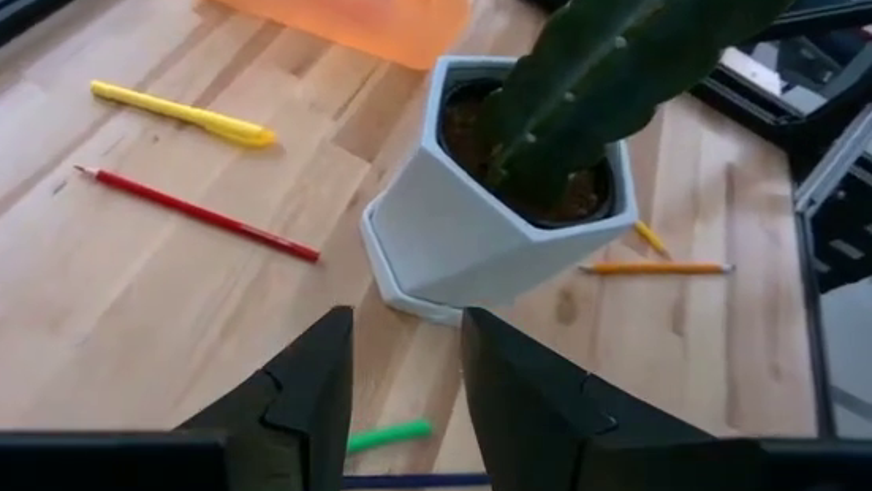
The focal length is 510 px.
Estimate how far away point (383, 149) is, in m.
0.44
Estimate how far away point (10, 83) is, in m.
0.36
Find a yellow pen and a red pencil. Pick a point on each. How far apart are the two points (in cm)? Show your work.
Yellow pen: at (233, 129), depth ≈ 39.3 cm
Red pencil: at (114, 181), depth ≈ 34.3 cm
Offset across the image ≈ 8.1 cm
Depth offset = 39.3 − 34.3 = 5.0 cm
Total distance = √(offset across the image² + depth offset²) = √(8.1² + 5.0²) = 9.5 cm
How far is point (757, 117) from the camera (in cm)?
64.8
